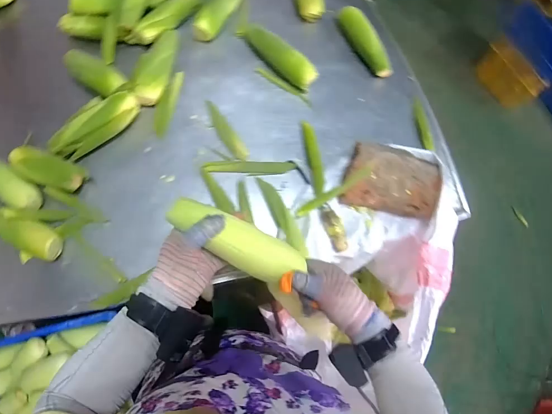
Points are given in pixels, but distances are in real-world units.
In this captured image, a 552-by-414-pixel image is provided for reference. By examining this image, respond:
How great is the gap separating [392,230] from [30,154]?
0.771 metres

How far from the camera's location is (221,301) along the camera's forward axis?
1.295 metres

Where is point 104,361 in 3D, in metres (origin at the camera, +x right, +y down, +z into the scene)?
(-0.196, 0.185, 0.338)

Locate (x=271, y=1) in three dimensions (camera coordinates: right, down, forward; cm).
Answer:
(2.2, -55.5, 81.5)

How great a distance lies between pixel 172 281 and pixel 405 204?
0.468 meters

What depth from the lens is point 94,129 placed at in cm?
60.1

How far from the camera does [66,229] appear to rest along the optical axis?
23.21 inches

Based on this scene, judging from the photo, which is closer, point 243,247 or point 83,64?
point 243,247

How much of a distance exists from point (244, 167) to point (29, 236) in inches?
17.43

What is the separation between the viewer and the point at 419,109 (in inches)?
29.94

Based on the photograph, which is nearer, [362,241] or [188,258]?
[188,258]

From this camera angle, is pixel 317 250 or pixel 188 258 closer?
pixel 188 258

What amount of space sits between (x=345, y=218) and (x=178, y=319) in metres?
0.391

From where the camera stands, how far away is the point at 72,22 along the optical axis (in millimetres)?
651

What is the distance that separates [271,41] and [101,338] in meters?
0.652

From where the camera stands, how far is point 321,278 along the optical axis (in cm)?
44.0

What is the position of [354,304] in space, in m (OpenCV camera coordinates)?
(0.107, 0.123, 0.427)

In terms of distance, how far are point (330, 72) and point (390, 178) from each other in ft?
0.966

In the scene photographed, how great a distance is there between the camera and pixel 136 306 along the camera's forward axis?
374mm

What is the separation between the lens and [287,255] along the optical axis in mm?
451

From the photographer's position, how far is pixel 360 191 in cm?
63.5
